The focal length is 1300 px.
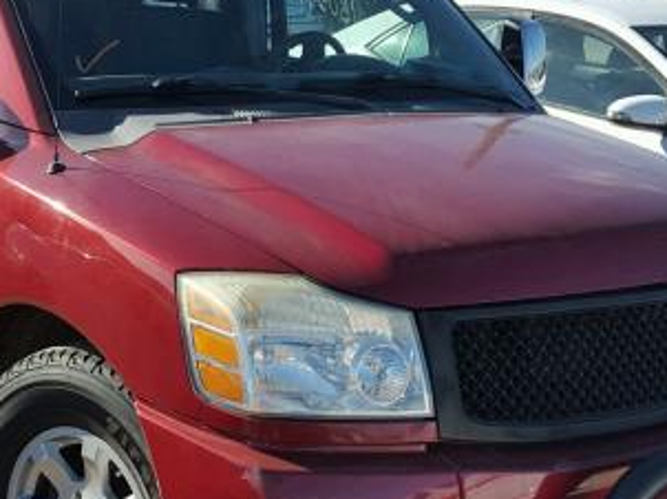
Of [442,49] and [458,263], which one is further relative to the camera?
[442,49]

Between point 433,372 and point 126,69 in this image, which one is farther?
point 126,69

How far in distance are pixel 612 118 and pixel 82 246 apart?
133 inches

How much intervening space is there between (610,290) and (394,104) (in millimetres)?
1138

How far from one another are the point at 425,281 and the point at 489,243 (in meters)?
0.19

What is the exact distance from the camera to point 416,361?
242 cm

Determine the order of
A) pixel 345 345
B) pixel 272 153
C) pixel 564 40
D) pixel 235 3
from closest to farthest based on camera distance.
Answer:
pixel 345 345
pixel 272 153
pixel 235 3
pixel 564 40

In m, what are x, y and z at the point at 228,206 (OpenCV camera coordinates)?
(-0.21, -0.09, 2.64)

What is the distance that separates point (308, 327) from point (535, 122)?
1.43 m

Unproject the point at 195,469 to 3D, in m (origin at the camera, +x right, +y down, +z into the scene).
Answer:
(-0.26, 0.41, 2.40)

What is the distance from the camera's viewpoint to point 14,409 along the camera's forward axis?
288 cm

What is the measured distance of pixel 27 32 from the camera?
128 inches

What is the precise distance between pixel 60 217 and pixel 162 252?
1.19 feet

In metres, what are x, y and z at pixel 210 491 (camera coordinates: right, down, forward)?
(-0.23, 0.45, 2.38)

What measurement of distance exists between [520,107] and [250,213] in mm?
1506

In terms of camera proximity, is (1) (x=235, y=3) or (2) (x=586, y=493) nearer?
(2) (x=586, y=493)

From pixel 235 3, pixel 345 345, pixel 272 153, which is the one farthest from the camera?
pixel 235 3

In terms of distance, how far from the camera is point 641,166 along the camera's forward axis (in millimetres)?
3235

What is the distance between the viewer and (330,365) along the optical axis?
7.93ft

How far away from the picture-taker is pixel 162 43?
11.5ft

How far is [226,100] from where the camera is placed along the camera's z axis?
11.0 feet

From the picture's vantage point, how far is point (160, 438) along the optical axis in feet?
8.13

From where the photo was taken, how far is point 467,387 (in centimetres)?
246
